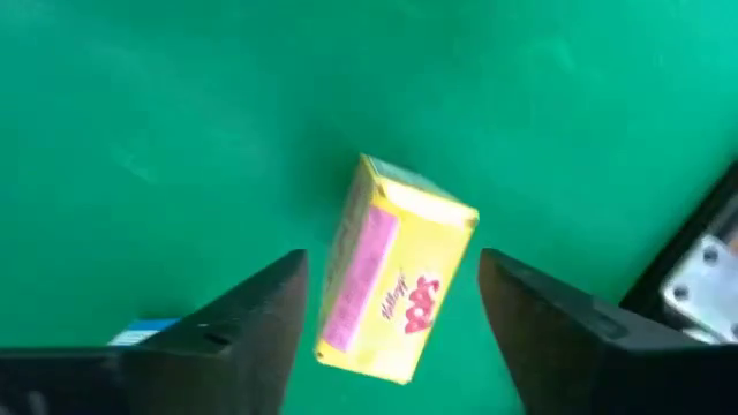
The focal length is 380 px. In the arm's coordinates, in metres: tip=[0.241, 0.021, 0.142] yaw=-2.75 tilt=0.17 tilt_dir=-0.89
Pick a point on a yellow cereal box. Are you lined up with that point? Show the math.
Yellow cereal box: pixel (408, 225)
Spot straight below the gripper: (400, 247)
Gap right in the picture ~ 0.003 m
Gap up in the picture ~ 0.007 m
Picture right, in the arm's axes = (cos(yaw), sin(yaw)) = (cos(-2.75), sin(-2.75)) = (-0.924, -0.382)
Picture up, in the arm's axes = (-sin(yaw), cos(yaw)) = (0.382, -0.924)
Move = gap right * picture right + gap up * picture up = 0.003 * (-0.924, -0.382) + 0.007 * (0.382, -0.924) = (0.000, -0.008) m
Target = tip + move = (0.241, 0.021) + (0.000, -0.008) = (0.241, 0.013) m
Distance to move = sqrt(0.000**2 + (-0.008)**2) = 0.008 m
Lined up (within 0.02 m)? 0.008 < 0.02, so yes
